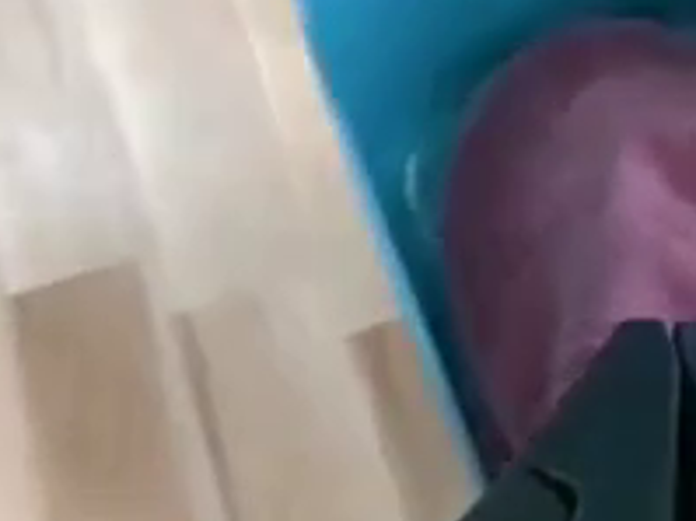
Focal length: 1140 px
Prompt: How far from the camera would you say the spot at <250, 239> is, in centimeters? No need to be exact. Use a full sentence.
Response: The z-distance from the camera to the spot at <250, 239> is 37 cm.

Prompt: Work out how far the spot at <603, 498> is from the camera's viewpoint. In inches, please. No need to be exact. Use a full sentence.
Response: From where the picture was taken, the spot at <603, 498> is about 3 in away.

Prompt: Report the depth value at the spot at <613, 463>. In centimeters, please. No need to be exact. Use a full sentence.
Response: The spot at <613, 463> has a depth from the camera of 7 cm.

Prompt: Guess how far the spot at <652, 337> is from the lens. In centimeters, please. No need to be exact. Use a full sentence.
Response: In this image, the depth of the spot at <652, 337> is roughly 10 cm.

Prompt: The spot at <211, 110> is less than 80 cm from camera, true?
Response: yes

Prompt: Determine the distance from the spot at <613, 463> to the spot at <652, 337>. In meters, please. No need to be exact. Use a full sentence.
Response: The distance of the spot at <613, 463> from the spot at <652, 337> is about 0.03 m.

